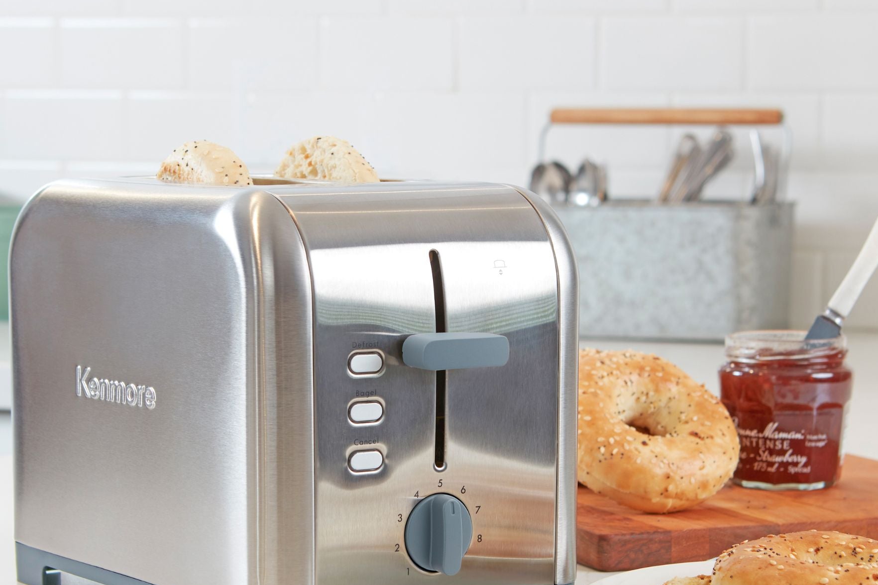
[request] The glass jam jar: how wide (centimetres)? Tell me briefly.
[reply] The glass jam jar is approximately 7 cm in width.
[request] The galvanized metal utensil holder: how wide (centimetres)? Use a full sentence.
[reply] The galvanized metal utensil holder is approximately 25 cm in width.
[request] Need to know how long the gray carriage lever is before moving on. Answer in centimetres. Use a full sentence.
[reply] In real life, the gray carriage lever is about 5 cm long.
[request] How far from the camera would you say the stainless steel toaster is (centimetres)? Use a full sentence.
[reply] The stainless steel toaster has a depth from the camera of 102 cm.
[request] If you stretched a string from the galvanized metal utensil holder at 679,247 straight to the gray carriage lever at 454,349, how long would it be (centimetres)? Use a full sentence.
[reply] The distance separating the galvanized metal utensil holder at 679,247 and the gray carriage lever at 454,349 is roughly 114 cm.
